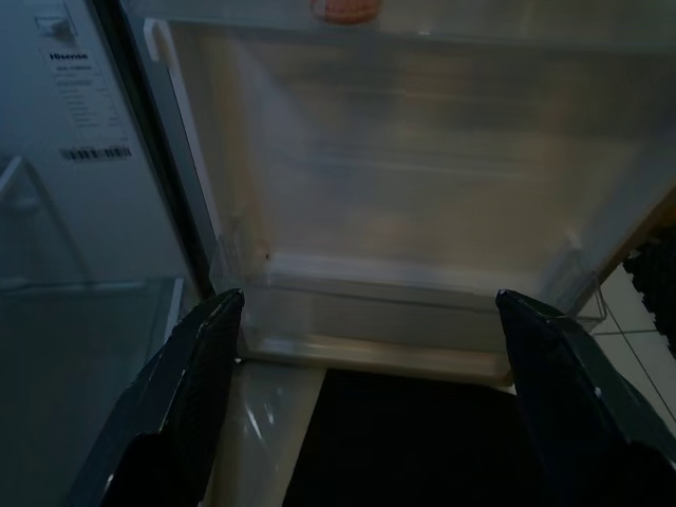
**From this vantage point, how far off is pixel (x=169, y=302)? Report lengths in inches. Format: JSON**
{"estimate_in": 22.2}

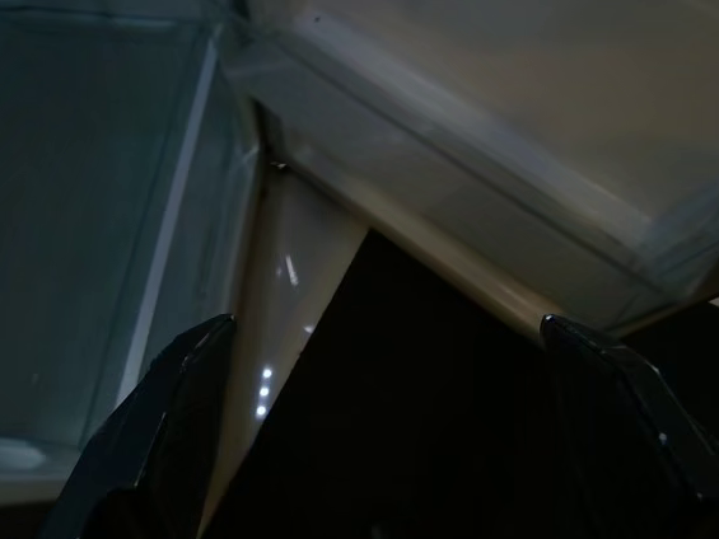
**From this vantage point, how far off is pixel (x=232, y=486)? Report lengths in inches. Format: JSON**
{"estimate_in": 25.7}

